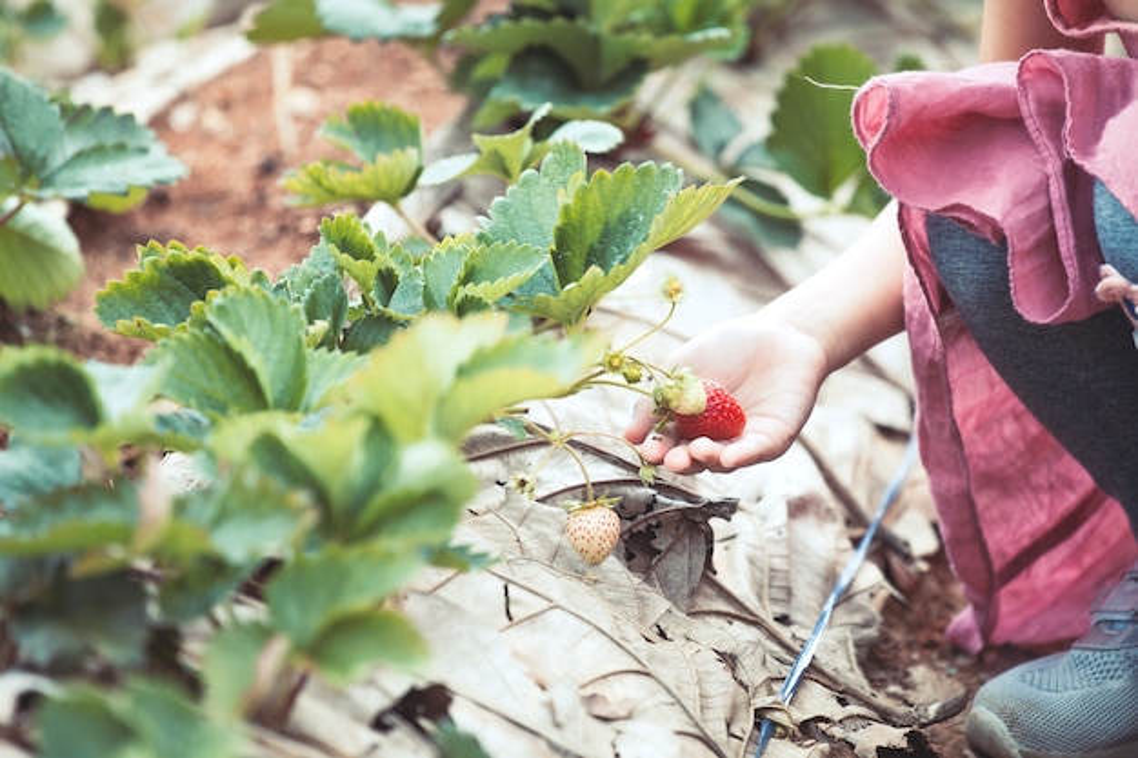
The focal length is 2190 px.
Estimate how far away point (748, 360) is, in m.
1.09
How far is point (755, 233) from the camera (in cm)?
148.9
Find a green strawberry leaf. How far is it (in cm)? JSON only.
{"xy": [462, 375], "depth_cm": 83.1}
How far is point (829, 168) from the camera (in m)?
1.48
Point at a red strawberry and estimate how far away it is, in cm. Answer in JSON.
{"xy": [713, 417], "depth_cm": 101.5}
